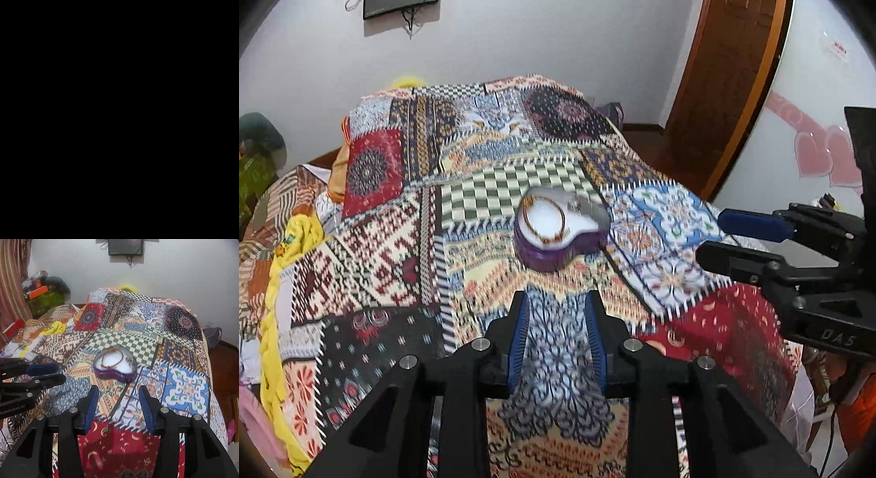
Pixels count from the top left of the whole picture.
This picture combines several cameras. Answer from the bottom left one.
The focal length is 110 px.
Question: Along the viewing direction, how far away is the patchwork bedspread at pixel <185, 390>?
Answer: 9.3 inches.

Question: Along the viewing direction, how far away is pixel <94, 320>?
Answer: 24.1 inches.

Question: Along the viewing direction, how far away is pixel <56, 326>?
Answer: 24.2 inches.

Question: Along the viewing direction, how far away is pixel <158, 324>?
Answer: 22.4 inches.

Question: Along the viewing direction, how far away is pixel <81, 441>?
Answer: 5.2 inches.

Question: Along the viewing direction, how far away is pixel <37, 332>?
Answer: 28.4 inches.

